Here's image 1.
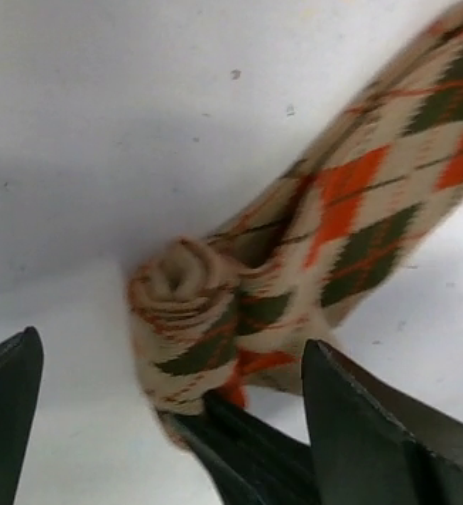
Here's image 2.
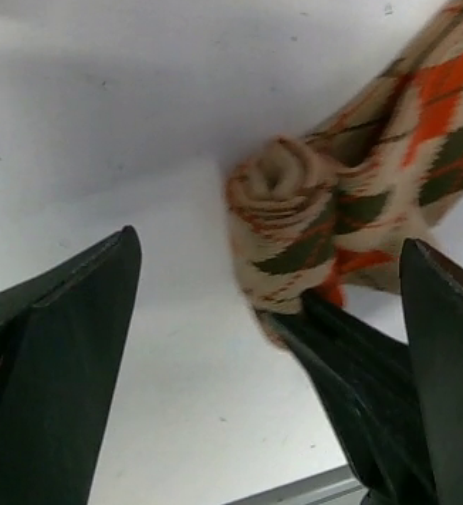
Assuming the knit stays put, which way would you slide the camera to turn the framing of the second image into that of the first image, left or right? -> right
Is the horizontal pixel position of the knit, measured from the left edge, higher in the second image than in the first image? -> yes
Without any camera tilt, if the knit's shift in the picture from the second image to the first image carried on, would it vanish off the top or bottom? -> bottom
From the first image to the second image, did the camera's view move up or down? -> down
